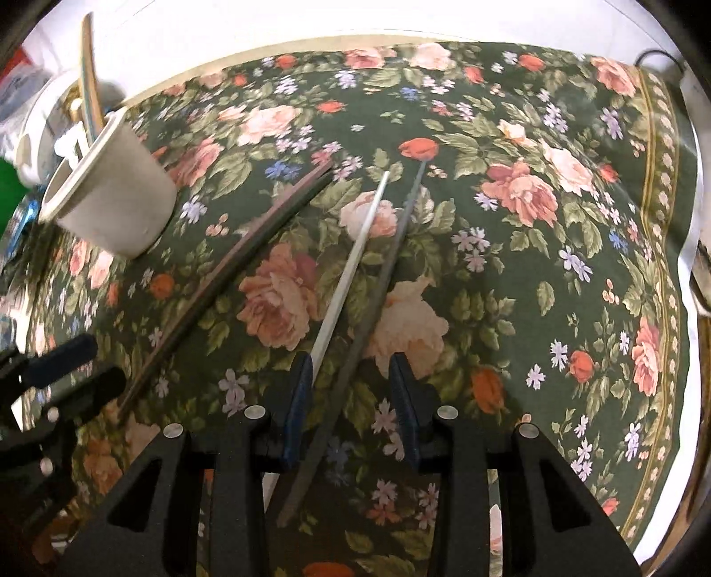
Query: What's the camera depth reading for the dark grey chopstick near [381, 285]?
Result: 0.14 meters
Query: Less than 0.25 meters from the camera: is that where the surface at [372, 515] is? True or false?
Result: true
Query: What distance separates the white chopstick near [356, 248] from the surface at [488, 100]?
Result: 0.20 meters
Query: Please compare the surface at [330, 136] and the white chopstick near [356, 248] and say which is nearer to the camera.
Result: the white chopstick near [356, 248]
